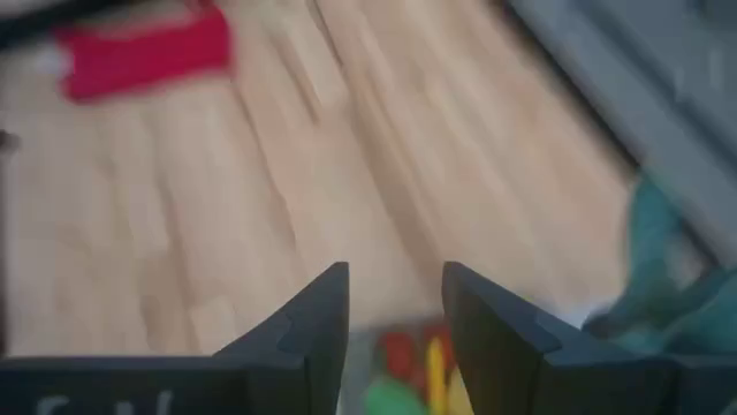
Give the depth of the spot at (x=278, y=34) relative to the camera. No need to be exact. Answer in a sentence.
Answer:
In this image, the depth of the spot at (x=278, y=34) is roughly 21 inches.
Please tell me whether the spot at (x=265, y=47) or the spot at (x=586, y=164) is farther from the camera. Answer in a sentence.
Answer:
Between the spot at (x=265, y=47) and the spot at (x=586, y=164), the object deeper in the scene is the spot at (x=265, y=47).
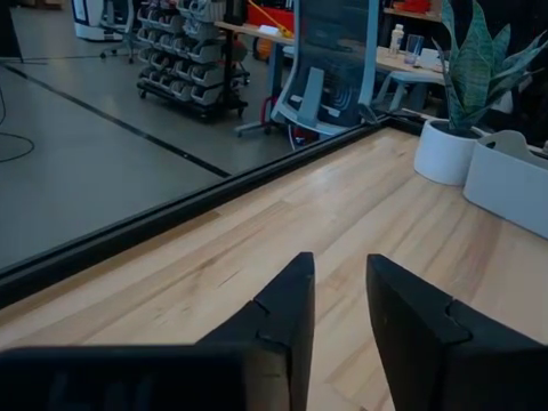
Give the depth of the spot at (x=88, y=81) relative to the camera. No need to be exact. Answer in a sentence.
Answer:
In this image, the depth of the spot at (x=88, y=81) is roughly 157 inches.
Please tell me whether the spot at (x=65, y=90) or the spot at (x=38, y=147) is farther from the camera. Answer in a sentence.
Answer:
Between the spot at (x=65, y=90) and the spot at (x=38, y=147), the object deeper in the scene is the spot at (x=65, y=90).
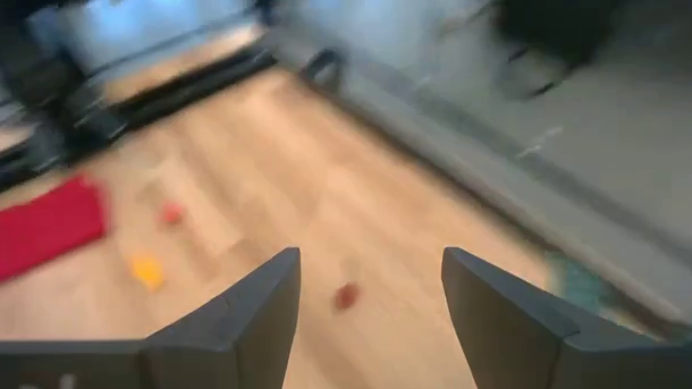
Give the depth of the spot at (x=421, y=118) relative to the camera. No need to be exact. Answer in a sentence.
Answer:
In this image, the depth of the spot at (x=421, y=118) is roughly 77 inches.
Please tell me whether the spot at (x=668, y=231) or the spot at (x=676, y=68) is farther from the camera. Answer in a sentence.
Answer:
Between the spot at (x=668, y=231) and the spot at (x=676, y=68), the object deeper in the scene is the spot at (x=676, y=68).
